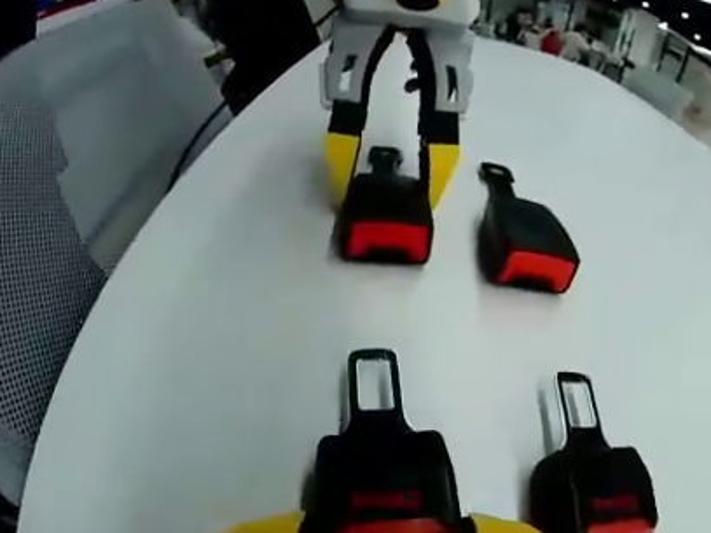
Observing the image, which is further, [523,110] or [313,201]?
[523,110]

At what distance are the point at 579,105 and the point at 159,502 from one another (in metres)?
0.848

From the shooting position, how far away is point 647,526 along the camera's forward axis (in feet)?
0.268

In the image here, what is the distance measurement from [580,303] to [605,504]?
147 millimetres

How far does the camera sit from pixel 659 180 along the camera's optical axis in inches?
15.70

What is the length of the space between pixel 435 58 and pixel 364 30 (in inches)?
1.98

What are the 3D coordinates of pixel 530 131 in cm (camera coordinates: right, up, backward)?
(22.3, 18.7, -42.8)

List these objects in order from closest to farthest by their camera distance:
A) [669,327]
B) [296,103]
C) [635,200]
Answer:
1. [669,327]
2. [635,200]
3. [296,103]

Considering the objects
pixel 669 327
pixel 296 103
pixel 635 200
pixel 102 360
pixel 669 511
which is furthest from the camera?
pixel 296 103

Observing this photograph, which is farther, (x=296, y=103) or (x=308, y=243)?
(x=296, y=103)

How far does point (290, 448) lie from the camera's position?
14.4 centimetres

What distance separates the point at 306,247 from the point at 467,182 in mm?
157

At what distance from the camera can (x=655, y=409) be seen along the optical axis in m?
0.153

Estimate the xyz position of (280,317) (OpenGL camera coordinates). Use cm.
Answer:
(-4.1, -2.7, -19.7)

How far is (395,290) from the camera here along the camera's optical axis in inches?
8.35

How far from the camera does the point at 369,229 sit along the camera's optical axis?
0.682ft

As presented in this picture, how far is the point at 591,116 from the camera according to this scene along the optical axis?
0.568m

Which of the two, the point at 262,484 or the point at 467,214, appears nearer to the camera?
the point at 262,484

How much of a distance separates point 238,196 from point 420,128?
14.8 cm

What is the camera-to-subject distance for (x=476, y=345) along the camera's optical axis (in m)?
0.185

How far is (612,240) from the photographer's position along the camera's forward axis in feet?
0.878

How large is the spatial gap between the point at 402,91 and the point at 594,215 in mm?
335

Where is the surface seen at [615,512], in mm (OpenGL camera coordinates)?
(96, -85, -87)
